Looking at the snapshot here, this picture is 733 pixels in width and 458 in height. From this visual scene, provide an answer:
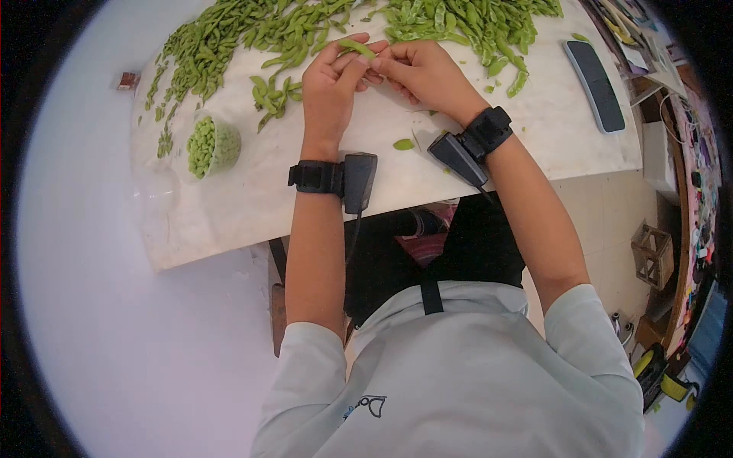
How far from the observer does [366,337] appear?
1.365ft

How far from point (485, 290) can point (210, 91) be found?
0.61 meters

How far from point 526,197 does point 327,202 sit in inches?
8.64

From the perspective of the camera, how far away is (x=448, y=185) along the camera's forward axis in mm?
269

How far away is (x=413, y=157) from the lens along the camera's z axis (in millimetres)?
269

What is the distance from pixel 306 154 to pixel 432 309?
0.987 ft

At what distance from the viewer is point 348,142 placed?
10.91 inches

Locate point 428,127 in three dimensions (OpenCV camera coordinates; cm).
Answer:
(6.3, -13.6, 25.8)

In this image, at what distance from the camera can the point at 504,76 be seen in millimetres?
216

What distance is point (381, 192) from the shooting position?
0.930ft

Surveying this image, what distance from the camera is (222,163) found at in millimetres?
282

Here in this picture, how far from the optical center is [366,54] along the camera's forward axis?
193mm

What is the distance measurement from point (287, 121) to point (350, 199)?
0.516 ft

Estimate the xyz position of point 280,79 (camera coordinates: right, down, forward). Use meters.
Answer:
(-0.142, -0.238, 0.267)

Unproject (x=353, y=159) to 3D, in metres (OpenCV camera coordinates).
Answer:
(-0.025, -0.089, 0.250)

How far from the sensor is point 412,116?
10.13 inches
